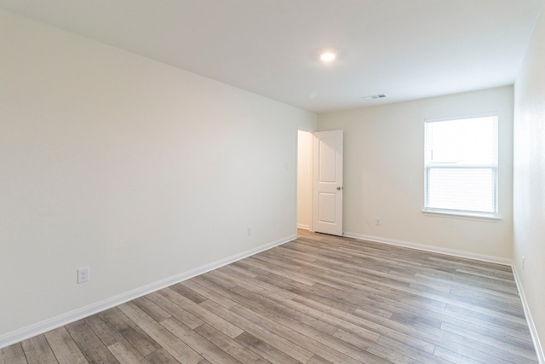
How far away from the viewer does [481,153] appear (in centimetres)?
390

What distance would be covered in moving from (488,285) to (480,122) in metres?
2.28

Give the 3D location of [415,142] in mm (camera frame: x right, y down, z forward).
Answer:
(2369, -647, 4430)

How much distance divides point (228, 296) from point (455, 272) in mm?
2866

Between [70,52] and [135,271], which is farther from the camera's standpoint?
[135,271]

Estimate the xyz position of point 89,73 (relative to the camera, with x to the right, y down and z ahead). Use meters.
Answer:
(-1.63, -0.97, 2.40)

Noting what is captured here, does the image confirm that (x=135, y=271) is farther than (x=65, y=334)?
Yes

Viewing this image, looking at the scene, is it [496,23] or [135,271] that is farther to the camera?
[135,271]

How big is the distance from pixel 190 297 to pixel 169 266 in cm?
50

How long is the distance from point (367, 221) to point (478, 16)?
11.7 ft

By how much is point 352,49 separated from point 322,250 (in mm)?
2996

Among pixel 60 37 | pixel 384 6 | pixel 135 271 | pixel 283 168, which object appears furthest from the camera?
pixel 283 168

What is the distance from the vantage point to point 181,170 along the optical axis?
3154 mm

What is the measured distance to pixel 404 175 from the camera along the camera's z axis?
4562 mm

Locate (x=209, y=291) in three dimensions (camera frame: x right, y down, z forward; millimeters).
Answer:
(-683, 1182, 2887)

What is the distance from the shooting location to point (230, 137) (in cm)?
374

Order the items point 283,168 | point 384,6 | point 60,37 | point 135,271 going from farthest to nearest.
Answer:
point 283,168, point 135,271, point 60,37, point 384,6

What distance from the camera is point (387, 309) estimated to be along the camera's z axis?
2.51 m

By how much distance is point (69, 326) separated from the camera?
2.26m

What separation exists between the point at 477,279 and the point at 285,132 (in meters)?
3.37

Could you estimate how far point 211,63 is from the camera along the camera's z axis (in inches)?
115

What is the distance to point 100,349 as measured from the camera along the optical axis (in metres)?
1.97

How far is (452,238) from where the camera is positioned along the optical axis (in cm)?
413
